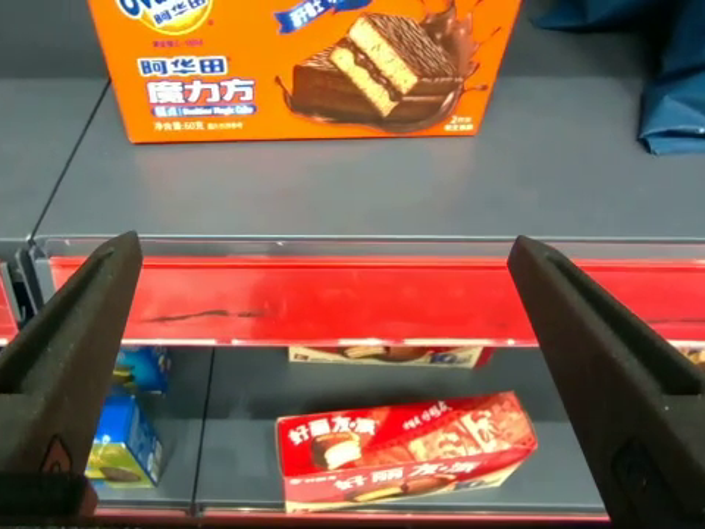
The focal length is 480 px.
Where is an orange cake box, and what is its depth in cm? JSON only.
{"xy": [232, 68], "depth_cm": 21.3}
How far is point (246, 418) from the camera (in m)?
0.561
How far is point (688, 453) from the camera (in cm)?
6.6
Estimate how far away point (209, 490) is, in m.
0.514
